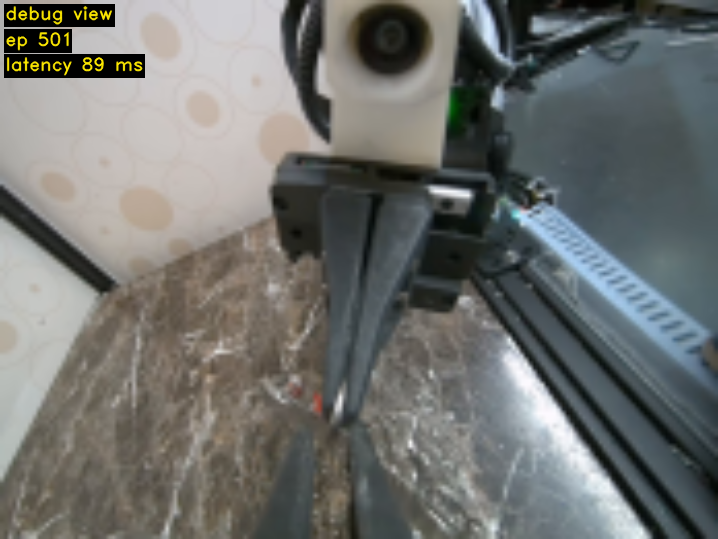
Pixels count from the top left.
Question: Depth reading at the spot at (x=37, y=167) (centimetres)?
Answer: Approximately 51.7 cm

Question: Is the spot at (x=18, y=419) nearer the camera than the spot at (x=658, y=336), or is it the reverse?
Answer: The spot at (x=658, y=336)

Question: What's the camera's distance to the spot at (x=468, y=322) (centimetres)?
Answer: Approximately 34.5 cm

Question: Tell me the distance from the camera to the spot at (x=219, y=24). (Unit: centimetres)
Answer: Approximately 47.3 cm

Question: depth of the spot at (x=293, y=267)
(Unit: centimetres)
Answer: Approximately 49.1 cm

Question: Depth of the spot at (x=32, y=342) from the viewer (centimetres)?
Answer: Approximately 50.7 cm

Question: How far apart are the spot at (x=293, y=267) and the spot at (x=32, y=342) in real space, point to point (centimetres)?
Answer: Approximately 52.7 cm

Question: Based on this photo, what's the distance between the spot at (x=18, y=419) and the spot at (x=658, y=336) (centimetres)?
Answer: Approximately 87.0 cm

